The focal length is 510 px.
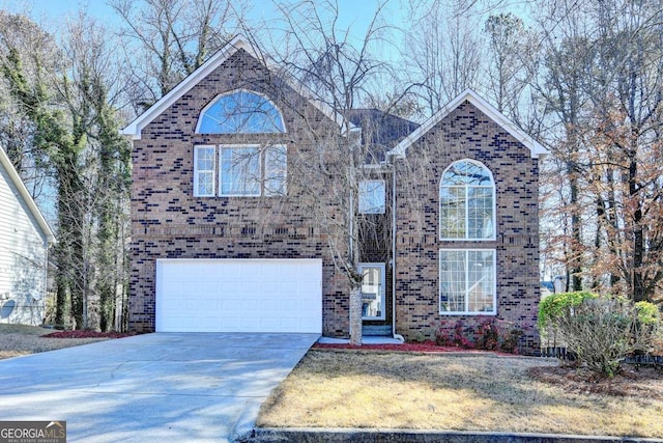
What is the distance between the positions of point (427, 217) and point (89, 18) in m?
17.6

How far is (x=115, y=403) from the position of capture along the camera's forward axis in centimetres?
650

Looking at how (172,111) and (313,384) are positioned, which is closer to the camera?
(313,384)

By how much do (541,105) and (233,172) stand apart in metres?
13.8

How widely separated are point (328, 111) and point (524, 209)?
6.43 meters

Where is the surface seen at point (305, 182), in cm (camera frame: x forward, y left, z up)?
(1062, 55, 81)

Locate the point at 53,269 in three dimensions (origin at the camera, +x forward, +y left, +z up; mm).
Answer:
(20656, 11188, -1917)

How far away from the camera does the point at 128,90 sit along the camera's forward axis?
22.8 m

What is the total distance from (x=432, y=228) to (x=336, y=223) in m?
4.22

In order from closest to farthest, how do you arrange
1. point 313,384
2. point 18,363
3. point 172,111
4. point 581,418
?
1. point 581,418
2. point 313,384
3. point 18,363
4. point 172,111

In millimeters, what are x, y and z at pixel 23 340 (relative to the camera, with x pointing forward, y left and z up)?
(12531, 7520, -2907)

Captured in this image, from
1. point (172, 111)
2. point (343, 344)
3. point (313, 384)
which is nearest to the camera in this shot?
point (313, 384)

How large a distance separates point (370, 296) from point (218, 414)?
10011mm

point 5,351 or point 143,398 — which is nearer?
point 143,398

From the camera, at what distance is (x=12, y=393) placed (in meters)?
6.84

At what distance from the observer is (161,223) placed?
46.1ft

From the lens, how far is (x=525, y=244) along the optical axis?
1393 centimetres

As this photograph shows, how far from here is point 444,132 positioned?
14344mm

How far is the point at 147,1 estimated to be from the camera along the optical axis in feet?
72.4

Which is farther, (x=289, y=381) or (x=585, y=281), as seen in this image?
(x=585, y=281)

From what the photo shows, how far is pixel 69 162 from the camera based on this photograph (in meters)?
21.3

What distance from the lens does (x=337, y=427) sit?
18.1ft

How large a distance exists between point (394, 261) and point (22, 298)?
551 inches
